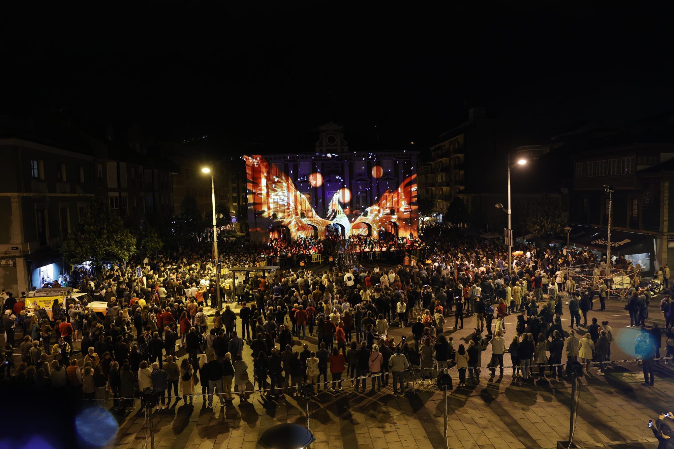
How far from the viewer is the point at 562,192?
1517 inches

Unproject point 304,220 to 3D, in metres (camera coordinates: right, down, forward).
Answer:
(-3.37, -0.41, 47.84)

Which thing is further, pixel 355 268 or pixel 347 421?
pixel 355 268

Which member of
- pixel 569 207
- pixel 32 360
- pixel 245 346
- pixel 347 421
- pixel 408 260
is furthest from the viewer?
pixel 569 207

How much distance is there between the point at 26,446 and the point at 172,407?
3057mm

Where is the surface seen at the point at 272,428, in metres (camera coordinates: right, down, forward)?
(-0.89, 2.80, 6.39)

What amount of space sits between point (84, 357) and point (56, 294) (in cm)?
739

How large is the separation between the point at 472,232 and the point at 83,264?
121 ft

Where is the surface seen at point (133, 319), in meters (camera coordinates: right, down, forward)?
(-7.06, 3.30, 16.22)

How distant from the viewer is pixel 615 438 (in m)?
9.17

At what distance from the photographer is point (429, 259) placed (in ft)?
92.0

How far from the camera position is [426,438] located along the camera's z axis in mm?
9461

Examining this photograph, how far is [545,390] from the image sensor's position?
37.8 feet

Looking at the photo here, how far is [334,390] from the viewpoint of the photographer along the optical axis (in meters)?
11.9

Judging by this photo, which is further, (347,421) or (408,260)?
(408,260)

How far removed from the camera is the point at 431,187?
75.8 m

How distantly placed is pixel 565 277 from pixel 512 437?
47.6ft

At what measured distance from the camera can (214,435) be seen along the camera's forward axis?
9.83m

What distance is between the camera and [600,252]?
29.2m

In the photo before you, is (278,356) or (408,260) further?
(408,260)

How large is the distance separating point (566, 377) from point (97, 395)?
11.6 metres

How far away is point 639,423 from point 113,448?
35.5ft

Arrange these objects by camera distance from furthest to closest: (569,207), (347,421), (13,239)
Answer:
(569,207), (13,239), (347,421)
